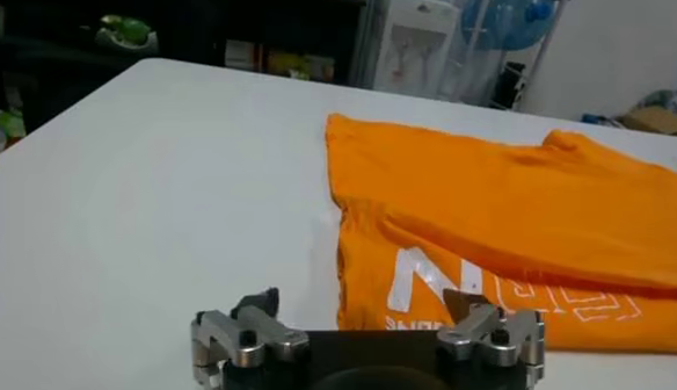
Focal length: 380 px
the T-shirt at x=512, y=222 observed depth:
35 centimetres.
